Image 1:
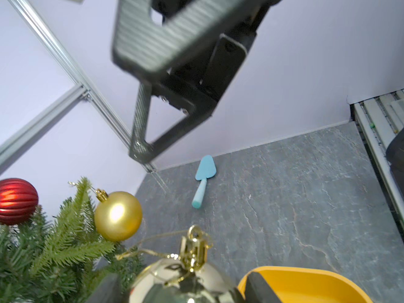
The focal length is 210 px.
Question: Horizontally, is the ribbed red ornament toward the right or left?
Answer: Left

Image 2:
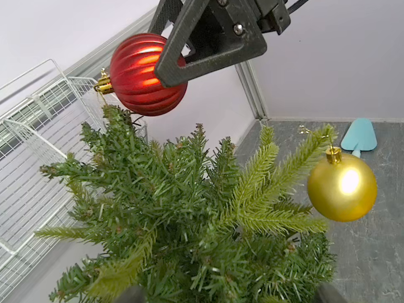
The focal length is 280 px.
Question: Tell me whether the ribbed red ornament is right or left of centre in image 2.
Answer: Left

